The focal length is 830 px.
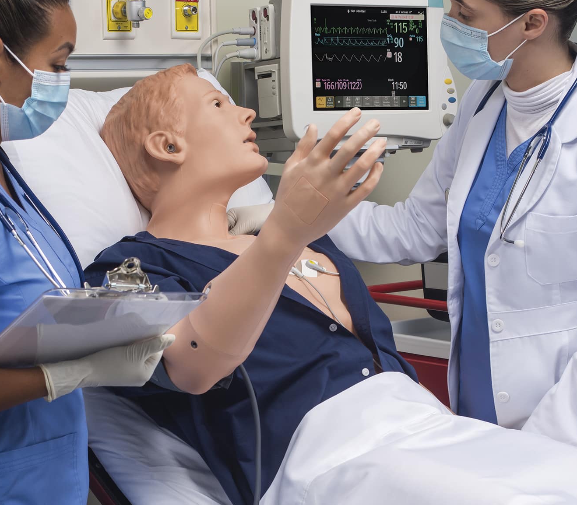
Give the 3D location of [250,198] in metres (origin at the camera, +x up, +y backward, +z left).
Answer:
(0.14, -2.14, 0.10)

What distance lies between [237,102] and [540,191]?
3.73 ft

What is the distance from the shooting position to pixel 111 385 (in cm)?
124

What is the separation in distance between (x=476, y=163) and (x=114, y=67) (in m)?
1.06

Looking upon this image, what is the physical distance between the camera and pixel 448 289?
1.96 metres

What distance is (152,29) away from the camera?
7.64 feet

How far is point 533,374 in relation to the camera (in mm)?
1706

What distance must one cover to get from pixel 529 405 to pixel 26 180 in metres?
1.15

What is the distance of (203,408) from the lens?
1595 mm

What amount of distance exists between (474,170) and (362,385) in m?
0.60

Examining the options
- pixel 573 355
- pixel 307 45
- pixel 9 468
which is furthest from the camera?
pixel 307 45

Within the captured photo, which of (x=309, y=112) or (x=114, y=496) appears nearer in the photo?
(x=114, y=496)

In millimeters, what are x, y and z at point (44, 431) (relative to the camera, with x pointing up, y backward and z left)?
(-256, -1188, 349)

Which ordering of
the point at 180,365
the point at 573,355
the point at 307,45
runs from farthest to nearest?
the point at 307,45, the point at 573,355, the point at 180,365

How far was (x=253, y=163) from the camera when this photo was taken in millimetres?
1763

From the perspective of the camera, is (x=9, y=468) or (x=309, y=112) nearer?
(x=9, y=468)

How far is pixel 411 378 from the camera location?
1.71 metres

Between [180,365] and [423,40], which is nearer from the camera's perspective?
[180,365]

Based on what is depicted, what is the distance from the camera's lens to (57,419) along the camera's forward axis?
47.8 inches

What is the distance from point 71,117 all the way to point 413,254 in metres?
0.91

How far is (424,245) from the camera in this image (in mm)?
2111

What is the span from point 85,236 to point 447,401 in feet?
3.40

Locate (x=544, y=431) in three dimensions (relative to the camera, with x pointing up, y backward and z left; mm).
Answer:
(-344, -1632, -493)
